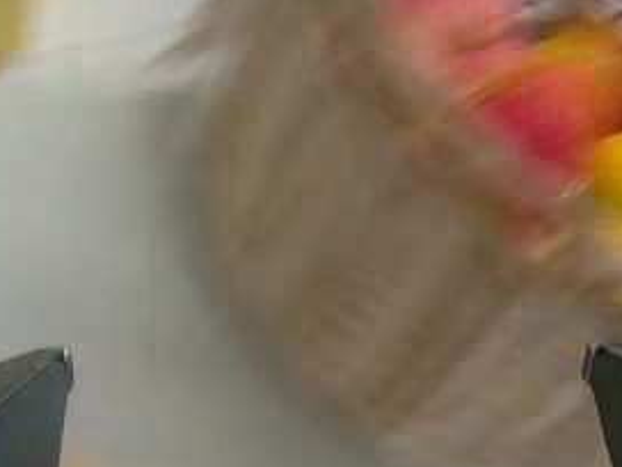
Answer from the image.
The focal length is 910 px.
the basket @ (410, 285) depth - 8.4 in.
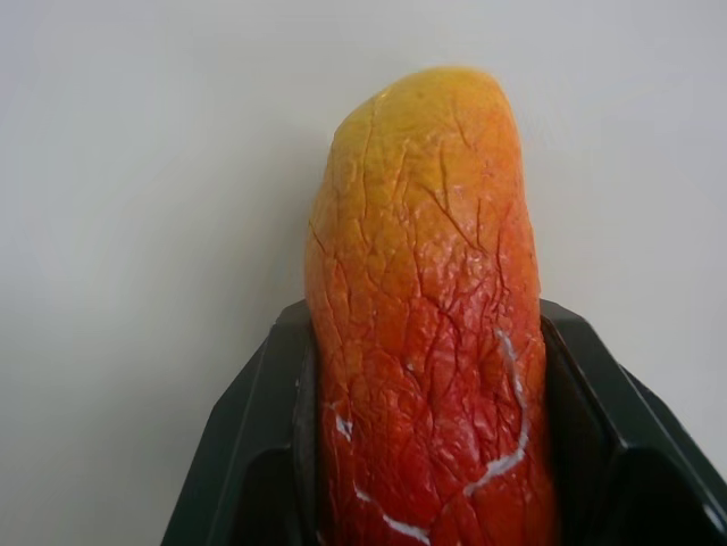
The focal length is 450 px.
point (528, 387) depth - 2.5 in.
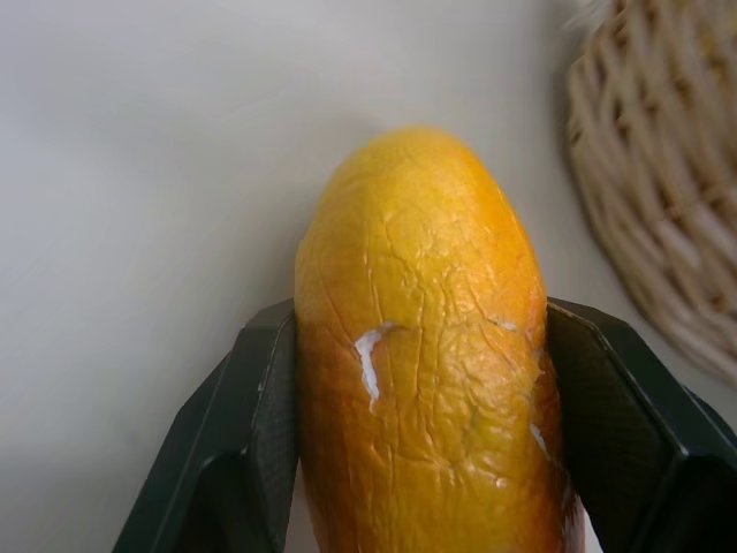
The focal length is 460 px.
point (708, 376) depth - 6.1 in.
